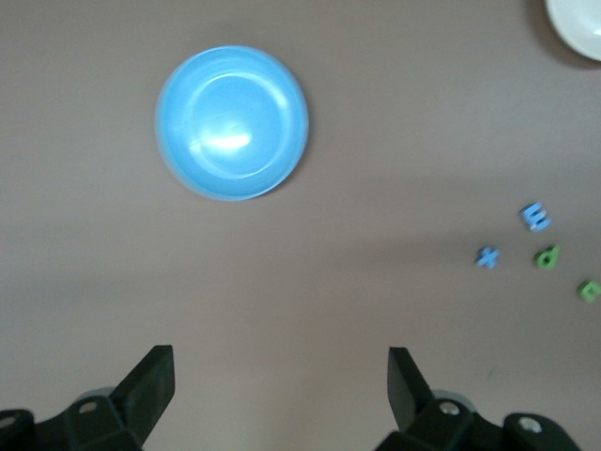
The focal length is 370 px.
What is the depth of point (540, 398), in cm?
55.9
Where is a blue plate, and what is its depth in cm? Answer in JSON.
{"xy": [232, 117], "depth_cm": 49.9}
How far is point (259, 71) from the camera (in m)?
0.48
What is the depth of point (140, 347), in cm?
57.0
